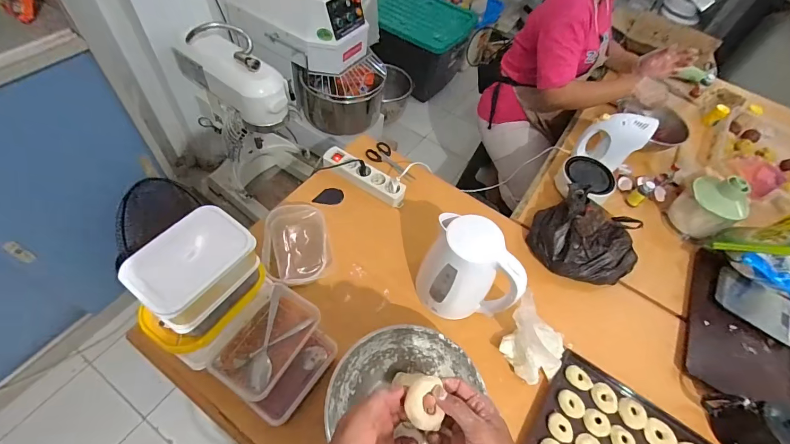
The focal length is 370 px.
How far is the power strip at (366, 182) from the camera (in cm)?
94.9
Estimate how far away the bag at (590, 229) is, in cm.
87.9
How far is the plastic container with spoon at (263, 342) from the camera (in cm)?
63.0
